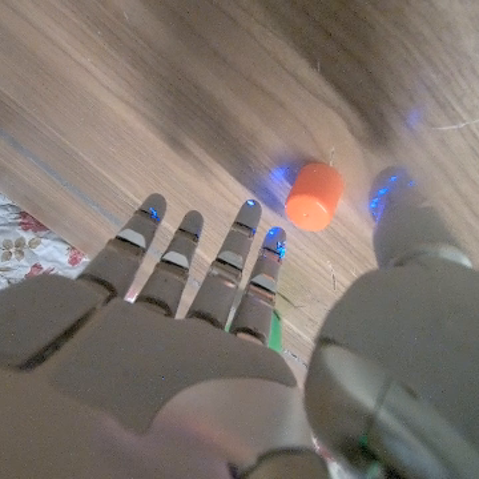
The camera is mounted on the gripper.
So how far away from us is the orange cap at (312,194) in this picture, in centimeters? 15 cm.
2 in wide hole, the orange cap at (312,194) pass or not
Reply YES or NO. YES.
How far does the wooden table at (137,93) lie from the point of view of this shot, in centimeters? 19 cm.
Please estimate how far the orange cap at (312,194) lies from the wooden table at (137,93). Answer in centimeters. 13 cm.
